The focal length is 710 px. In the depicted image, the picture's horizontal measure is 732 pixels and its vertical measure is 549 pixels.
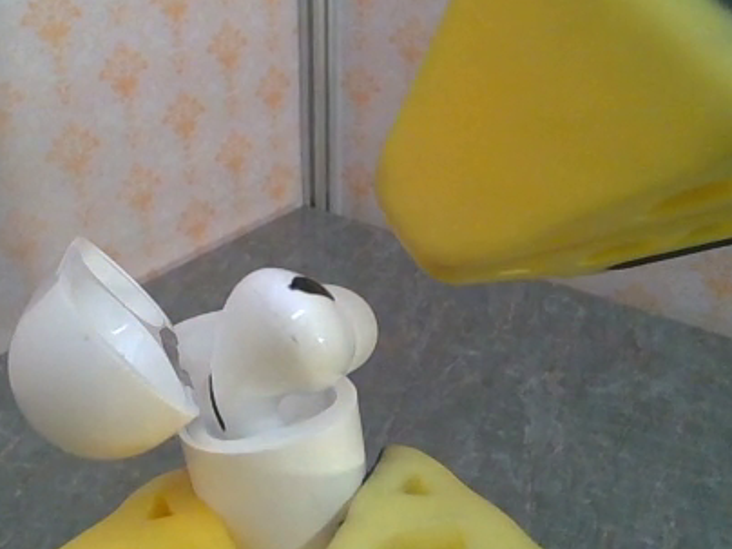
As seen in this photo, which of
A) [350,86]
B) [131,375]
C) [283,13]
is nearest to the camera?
[131,375]

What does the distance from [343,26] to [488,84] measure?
839mm

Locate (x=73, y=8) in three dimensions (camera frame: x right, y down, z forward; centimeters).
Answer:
(-26.4, -24.1, 60.5)

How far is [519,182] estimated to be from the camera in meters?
0.07

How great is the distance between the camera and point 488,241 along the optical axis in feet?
0.24

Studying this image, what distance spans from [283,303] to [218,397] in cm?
1.3

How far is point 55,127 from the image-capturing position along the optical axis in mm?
624

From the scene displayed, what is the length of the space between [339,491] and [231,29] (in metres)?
0.77

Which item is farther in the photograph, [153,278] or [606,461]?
[153,278]

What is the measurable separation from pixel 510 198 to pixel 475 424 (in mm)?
520

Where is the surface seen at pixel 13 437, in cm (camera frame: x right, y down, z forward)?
(-27.4, 12.8, 52.9)

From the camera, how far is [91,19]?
0.62m

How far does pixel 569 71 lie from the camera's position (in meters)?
0.06

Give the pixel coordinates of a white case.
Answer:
(276,468)

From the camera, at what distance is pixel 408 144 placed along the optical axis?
0.08m

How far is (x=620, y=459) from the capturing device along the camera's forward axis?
0.55 m

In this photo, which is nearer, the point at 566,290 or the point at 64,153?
the point at 64,153

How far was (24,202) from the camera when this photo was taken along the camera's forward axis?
24.41 inches

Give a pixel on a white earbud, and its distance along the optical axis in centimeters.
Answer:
(285, 337), 7.6 centimeters
